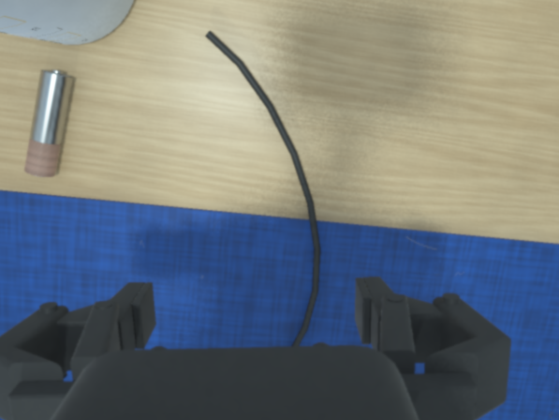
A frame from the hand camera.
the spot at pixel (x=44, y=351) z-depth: 0.14 meters
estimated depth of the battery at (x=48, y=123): 0.25 meters
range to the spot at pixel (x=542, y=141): 0.27 meters
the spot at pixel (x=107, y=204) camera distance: 0.27 meters
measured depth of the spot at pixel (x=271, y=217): 0.28 meters
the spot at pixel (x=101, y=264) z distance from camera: 0.28 meters
